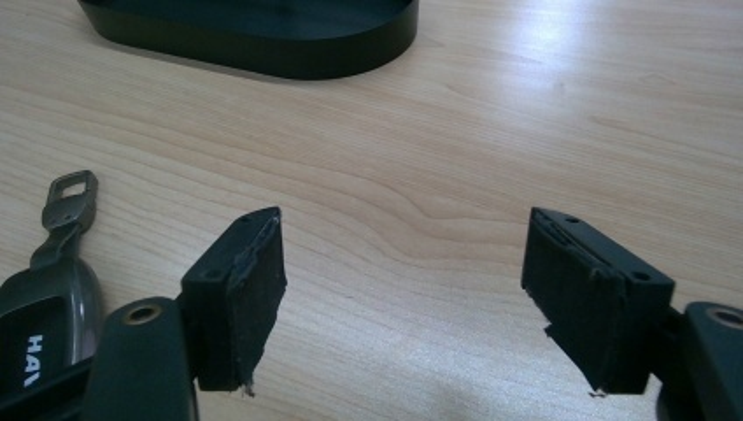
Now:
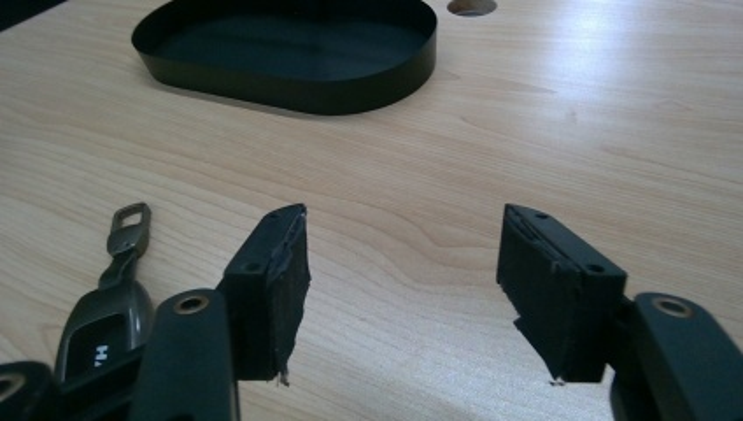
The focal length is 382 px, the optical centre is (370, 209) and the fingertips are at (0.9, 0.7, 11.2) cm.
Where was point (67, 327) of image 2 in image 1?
out of view
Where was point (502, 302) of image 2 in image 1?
[501, 276]
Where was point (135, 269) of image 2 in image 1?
[78, 246]
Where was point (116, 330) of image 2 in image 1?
[54, 315]
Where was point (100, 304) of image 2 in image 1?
[33, 286]
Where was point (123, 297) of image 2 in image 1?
[63, 278]
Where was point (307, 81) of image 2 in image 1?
[280, 39]
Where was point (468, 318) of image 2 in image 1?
[466, 293]
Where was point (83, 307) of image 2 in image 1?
[10, 291]
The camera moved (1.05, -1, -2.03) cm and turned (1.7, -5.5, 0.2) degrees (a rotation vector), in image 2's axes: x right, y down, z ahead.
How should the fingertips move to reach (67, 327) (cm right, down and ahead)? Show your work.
Same point in image 1: out of view, so can't triangulate
Depth by eye ≈ 17.7 cm
Right of the camera ≈ -14.2 cm
Down from the camera ≈ 5.5 cm
Offset = (right, down, depth) - fingertips = (-14.2, 5.5, 17.7) - (0.9, 0.7, 11.2) = (-15.1, 4.8, 6.5) cm
Would closing now pinch that exact spot? no
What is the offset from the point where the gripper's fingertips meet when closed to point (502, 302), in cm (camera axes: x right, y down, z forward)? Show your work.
Same point in image 1: (501, 276)
Lens distortion: small
With the camera's turn undone = (501, 276) rotated by (-1.7, 5.5, -0.2) degrees = (545, 290)
Disparity in x = 545 - 502 = 43 px
Pixels from centre = 545 - 370 = 175 px
Depth = (focal length × move right - pixels from centre × move ahead) / disparity = (382 × 1.05 - 175 × (-2.03)) / 43 = (401.1 - (-355.25)) / 43 = 756.35 / 43 = 17.6 cm
Right of the camera = (x - centre x) × depth / focal length = (502 - 370) × 17.6 / 382 = 6.1 cm
Down from the camera = (y - centre y) × depth / focal length = (302 - 209) × 17.6 / 382 = 4.3 cm
Offset = (right, down, depth) - fingertips = (6.1, 4.3, 17.6) - (0.9, 0.7, 11.2) = (5.2, 3.6, 6.4) cm
Would closing now pinch that exact spot? no
